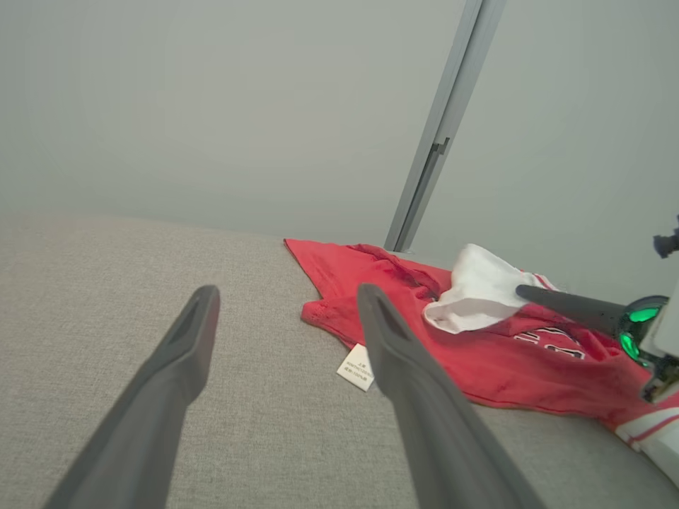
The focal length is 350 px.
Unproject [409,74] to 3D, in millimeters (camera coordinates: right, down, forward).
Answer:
(129, -331, 660)

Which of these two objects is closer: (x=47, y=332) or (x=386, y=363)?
(x=386, y=363)

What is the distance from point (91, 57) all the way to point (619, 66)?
0.976 meters

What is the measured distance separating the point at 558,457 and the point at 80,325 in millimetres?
345

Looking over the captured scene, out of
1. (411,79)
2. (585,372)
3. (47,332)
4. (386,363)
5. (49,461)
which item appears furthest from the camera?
(411,79)

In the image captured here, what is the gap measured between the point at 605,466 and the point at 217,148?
2.142ft

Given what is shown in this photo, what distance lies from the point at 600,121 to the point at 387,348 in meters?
0.931

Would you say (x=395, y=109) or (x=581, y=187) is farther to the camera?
(x=581, y=187)

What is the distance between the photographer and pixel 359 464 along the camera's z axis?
0.682ft

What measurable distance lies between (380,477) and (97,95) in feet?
2.220

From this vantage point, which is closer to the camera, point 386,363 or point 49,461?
point 386,363

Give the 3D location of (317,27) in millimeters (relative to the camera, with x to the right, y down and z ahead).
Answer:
(-35, -383, 583)

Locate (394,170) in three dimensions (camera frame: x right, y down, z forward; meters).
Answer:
(0.111, -0.173, 0.744)

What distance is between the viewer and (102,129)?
1.862ft

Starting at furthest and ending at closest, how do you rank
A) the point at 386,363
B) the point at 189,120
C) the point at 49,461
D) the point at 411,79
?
the point at 411,79 > the point at 189,120 > the point at 49,461 > the point at 386,363

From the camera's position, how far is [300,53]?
59.5 cm

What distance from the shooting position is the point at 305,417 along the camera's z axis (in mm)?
223

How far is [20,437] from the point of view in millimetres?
165

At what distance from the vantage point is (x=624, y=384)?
1.042 feet

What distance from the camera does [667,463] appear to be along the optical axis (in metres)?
0.269

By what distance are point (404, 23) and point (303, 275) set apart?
50.9cm

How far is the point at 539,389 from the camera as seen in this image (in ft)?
0.933

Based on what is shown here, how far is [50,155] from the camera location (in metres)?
0.565
